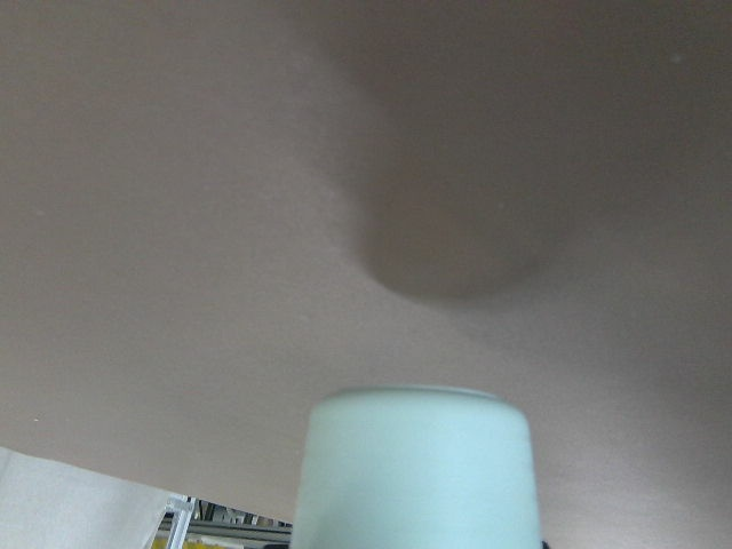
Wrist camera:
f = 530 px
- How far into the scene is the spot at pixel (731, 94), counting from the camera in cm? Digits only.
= 8.4
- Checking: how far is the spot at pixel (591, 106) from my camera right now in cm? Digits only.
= 9.0
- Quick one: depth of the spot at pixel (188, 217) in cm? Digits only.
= 14.0
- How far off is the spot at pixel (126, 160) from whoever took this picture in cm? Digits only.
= 12.3
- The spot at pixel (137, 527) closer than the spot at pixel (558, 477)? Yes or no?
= no
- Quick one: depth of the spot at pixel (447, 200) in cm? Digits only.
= 11.8
